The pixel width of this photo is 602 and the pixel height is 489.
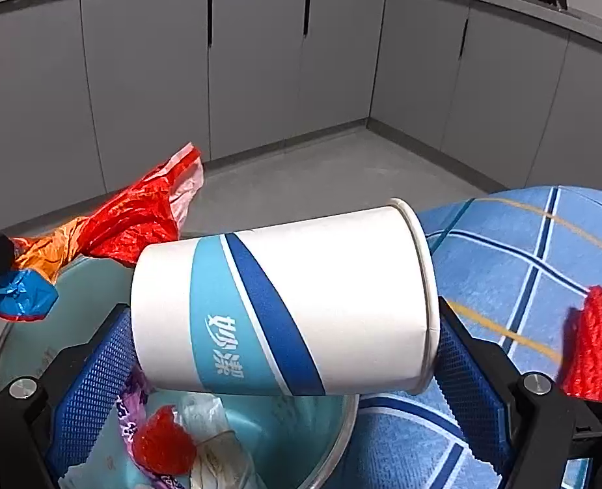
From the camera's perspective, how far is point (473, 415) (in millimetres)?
80

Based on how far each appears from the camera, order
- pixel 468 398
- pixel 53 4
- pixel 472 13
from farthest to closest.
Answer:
pixel 472 13 → pixel 53 4 → pixel 468 398

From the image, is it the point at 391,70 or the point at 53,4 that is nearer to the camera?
the point at 53,4

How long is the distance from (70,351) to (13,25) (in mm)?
1055

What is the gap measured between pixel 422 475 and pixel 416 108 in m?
1.673

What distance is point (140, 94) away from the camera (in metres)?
1.064

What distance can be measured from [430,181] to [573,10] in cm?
107.9

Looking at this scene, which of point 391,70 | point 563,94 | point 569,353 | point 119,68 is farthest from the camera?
point 391,70

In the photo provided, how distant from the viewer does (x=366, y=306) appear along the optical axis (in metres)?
0.105

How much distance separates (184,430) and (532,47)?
145.1 centimetres

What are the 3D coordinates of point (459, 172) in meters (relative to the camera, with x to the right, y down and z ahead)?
(0.669, -0.286, 1.585)

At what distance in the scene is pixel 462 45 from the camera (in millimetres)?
1308

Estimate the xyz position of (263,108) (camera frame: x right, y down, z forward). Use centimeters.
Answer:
(-13.6, -49.6, 140.9)

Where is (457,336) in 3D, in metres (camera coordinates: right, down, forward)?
(0.040, 0.024, 0.097)

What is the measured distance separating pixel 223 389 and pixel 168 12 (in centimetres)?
115.3

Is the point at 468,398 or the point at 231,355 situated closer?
the point at 468,398

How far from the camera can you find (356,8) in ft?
4.592

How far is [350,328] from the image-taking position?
0.105m

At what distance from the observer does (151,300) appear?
11.0cm

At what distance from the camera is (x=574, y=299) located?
0.242 m

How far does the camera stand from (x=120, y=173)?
3.874ft

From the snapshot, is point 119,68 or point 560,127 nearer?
point 119,68

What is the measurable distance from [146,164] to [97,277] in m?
1.060
